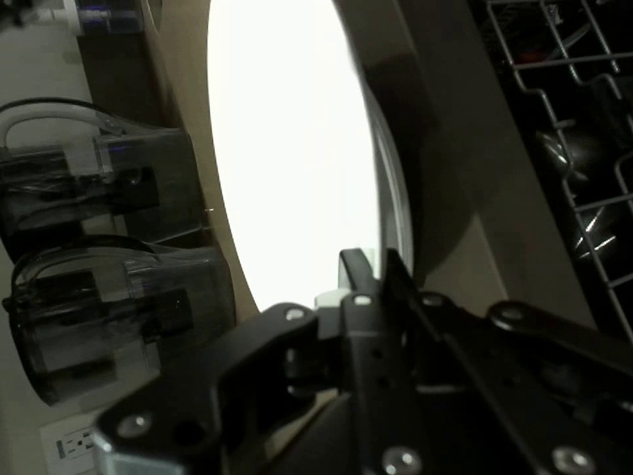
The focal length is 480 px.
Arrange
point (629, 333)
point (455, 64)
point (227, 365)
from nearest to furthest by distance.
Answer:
point (227, 365) → point (455, 64) → point (629, 333)

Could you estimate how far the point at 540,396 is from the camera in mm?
88

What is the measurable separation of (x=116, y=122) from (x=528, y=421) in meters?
0.651

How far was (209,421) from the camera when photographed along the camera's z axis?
8.7 cm

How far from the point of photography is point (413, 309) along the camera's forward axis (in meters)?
0.132

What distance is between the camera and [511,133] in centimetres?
22.6

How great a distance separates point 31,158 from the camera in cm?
59.0

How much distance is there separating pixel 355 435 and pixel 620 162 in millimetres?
386

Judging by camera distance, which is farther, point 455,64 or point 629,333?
point 629,333

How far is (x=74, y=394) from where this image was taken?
594 mm

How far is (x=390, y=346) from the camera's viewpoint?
0.102m

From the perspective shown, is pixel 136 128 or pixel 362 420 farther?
pixel 136 128

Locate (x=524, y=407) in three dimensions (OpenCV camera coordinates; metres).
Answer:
(0.035, 0.029, 0.084)

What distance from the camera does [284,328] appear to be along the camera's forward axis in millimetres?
114

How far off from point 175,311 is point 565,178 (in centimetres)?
46.8

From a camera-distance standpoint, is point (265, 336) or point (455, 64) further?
point (455, 64)

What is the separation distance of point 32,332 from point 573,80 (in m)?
0.584

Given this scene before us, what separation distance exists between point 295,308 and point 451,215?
0.120 meters

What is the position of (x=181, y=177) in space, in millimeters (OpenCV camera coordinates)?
(-191, -85, 673)

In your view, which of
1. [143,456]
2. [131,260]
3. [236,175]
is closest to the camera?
[143,456]

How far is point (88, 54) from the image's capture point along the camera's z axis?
31.66 inches

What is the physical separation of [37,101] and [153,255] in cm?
23.3

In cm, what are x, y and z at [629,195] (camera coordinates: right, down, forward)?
(23.3, -3.1, 37.7)
